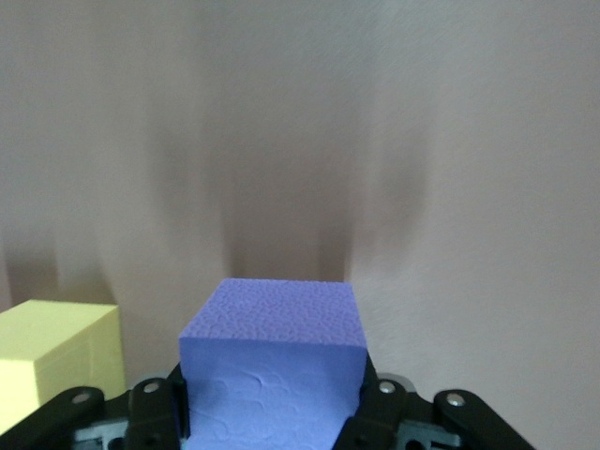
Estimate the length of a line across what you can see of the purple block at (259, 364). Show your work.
True span ≈ 5.9 cm
Opposite edges: (181, 364), (365, 364)
Span in pixels = 365 − 181 = 184 px
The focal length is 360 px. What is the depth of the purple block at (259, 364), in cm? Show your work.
Distance = focal length × true span / span in pixels = 360 × 5.9 / 184 = 11.5 cm
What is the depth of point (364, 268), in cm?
19.7
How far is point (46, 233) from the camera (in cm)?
21.5
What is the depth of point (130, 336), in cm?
22.2
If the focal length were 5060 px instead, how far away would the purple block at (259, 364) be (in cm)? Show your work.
Distance = focal length × true span / span in pixels = 5060 × 5.9 / 184 = 162.2 cm
